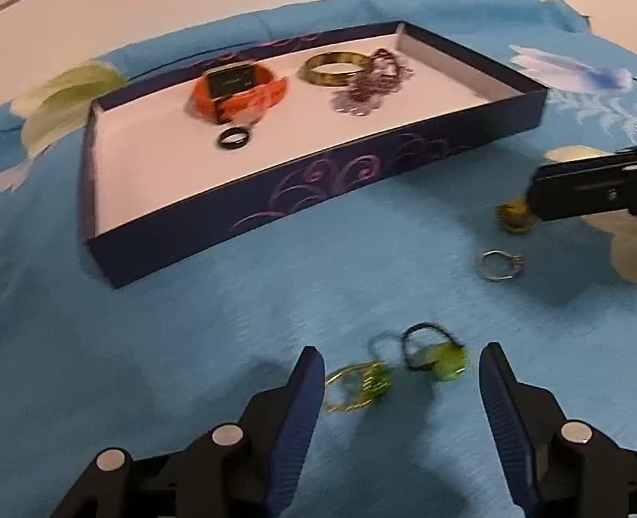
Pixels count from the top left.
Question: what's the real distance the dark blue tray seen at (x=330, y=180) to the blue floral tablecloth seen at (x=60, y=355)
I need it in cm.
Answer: Roughly 15.7 cm in a straight line.

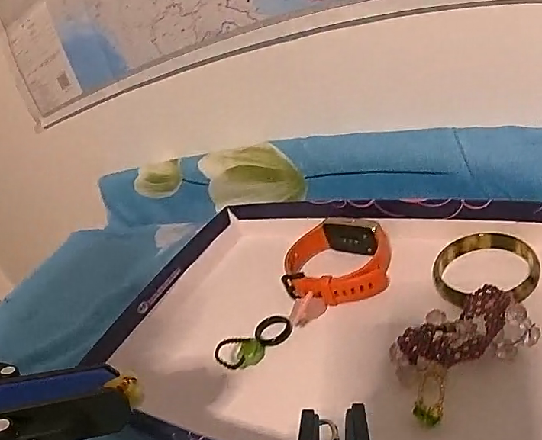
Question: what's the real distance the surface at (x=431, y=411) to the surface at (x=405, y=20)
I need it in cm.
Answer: Roughly 26.6 cm in a straight line.

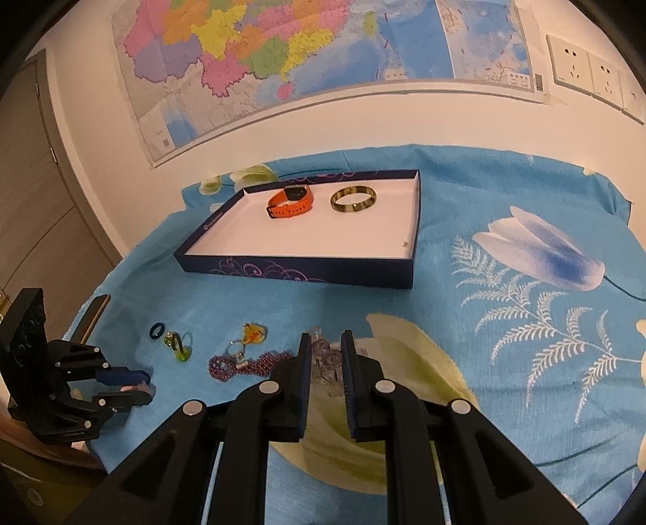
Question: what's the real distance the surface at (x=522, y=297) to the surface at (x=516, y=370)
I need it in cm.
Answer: Roughly 6.6 cm in a straight line.

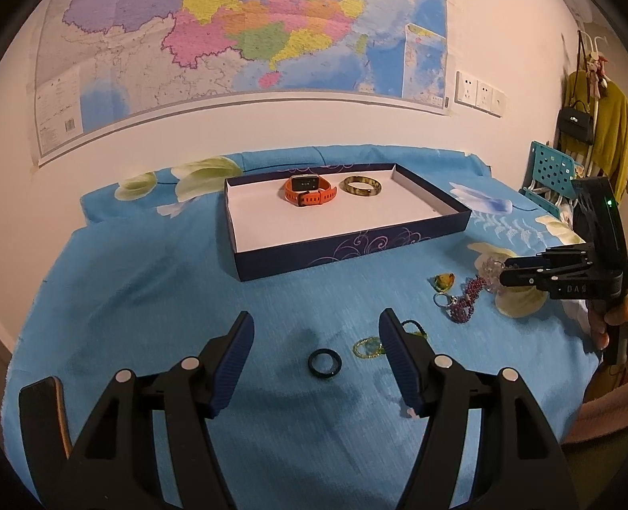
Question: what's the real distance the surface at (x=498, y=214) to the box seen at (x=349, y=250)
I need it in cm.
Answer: Roughly 32.3 cm in a straight line.

